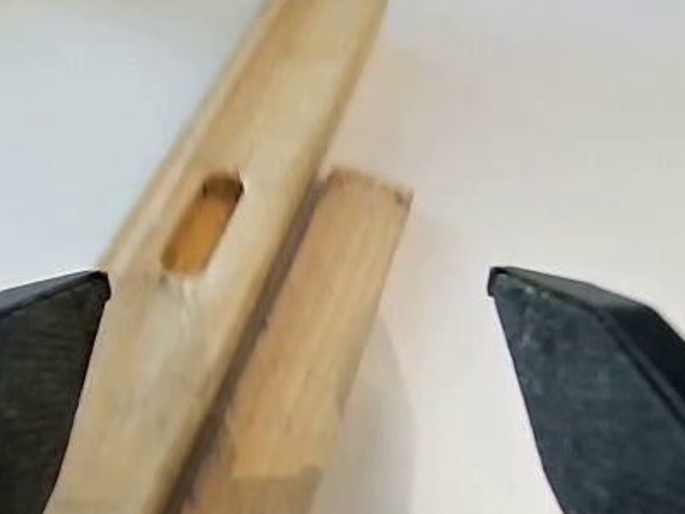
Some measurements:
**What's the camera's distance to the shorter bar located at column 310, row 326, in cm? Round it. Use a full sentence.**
In camera coordinates, the shorter bar located at column 310, row 326 has a depth of 11 cm.

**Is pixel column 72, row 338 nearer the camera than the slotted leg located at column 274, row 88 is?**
Yes.

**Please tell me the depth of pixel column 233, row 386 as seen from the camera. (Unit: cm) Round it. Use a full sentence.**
The distance from the camera to pixel column 233, row 386 comes out to 10 cm.

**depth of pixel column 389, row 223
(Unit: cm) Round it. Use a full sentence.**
Pixel column 389, row 223 appears at a camera distance of 12 cm.

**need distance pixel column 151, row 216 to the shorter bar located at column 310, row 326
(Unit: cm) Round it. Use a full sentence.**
A string stretched from pixel column 151, row 216 to the shorter bar located at column 310, row 326 would measure 4 cm.

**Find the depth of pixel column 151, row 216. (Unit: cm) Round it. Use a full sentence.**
Pixel column 151, row 216 is at a depth of 11 cm.

